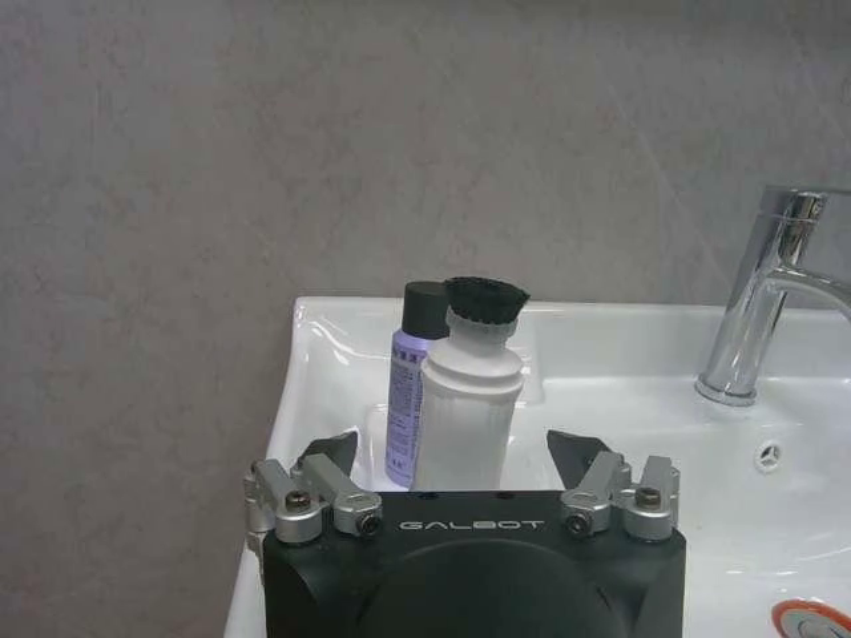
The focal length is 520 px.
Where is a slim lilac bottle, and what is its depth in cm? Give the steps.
Location: (406, 400)
Edges: (386, 473), (433, 281)
Apparent size = √((433 − 386)² + (473 − 281)²) = 198 px
True size ≈ 11.7 cm
Distance from the camera = focal length × true size ÷ apparent size = 520 × 11.7 ÷ 198 = 30.7 cm
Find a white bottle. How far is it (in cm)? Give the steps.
Location: (464, 400)
Edges: (421, 381), (521, 391)
Apparent size = √((521 − 421)² + (391 − 381)²) = 100 px
True size ≈ 3.6 cm
Distance from the camera = focal length × true size ÷ apparent size = 520 × 3.6 ÷ 100 = 18.7 cm
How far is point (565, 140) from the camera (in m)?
0.44
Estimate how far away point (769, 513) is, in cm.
42.9
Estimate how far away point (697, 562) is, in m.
0.41
